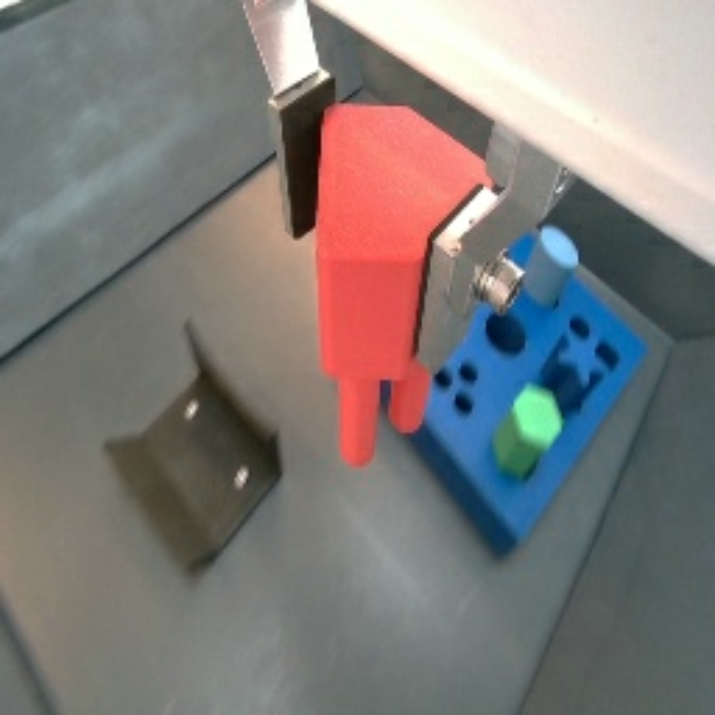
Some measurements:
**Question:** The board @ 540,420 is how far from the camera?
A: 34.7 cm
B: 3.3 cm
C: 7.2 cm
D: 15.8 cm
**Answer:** A

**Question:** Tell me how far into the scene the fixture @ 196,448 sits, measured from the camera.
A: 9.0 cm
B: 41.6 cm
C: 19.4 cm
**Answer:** B

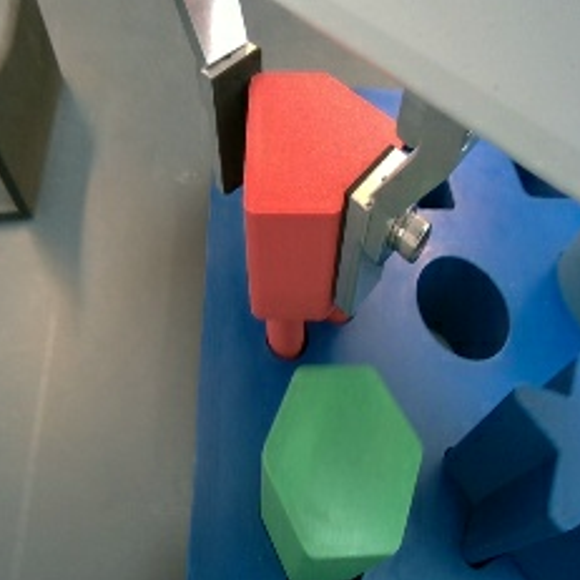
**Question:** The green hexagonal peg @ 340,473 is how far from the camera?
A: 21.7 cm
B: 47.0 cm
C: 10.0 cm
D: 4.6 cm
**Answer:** C

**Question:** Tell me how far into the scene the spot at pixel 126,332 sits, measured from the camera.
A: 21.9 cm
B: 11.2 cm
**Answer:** A

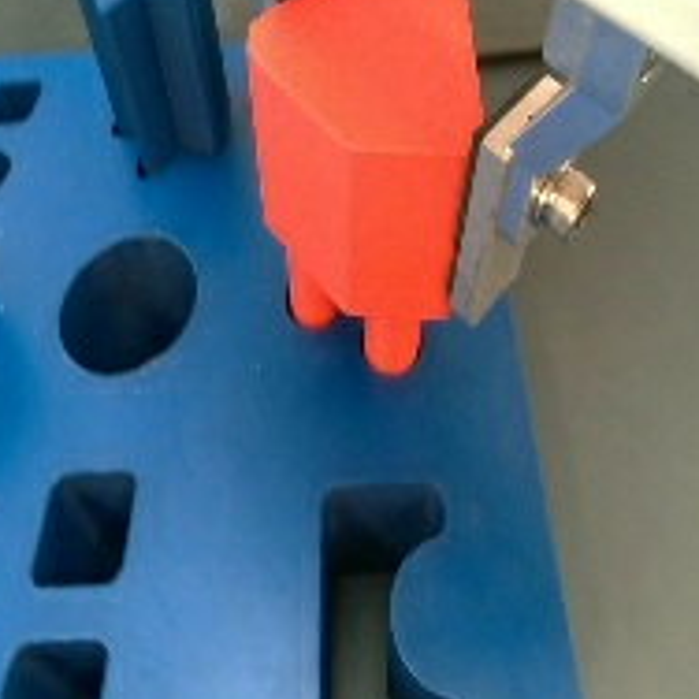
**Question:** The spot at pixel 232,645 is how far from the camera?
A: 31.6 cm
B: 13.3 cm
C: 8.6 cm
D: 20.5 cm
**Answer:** B

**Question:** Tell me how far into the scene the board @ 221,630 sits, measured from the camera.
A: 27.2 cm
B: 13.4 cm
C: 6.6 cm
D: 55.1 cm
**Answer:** B

